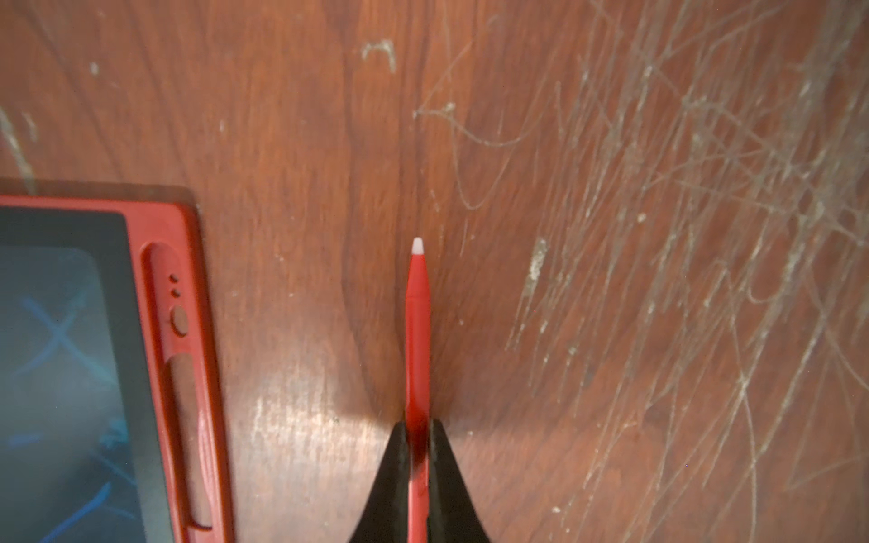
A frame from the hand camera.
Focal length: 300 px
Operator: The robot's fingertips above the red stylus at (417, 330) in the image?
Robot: No
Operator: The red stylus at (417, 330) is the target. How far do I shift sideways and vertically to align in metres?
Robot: Left by 0.002 metres, up by 0.035 metres
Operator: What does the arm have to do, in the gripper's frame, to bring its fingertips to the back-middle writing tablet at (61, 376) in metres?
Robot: Left by 0.104 metres, up by 0.023 metres, forward by 0.002 metres
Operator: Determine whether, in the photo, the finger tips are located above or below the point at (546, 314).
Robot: Below
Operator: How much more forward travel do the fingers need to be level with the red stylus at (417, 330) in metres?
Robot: Approximately 0.007 metres
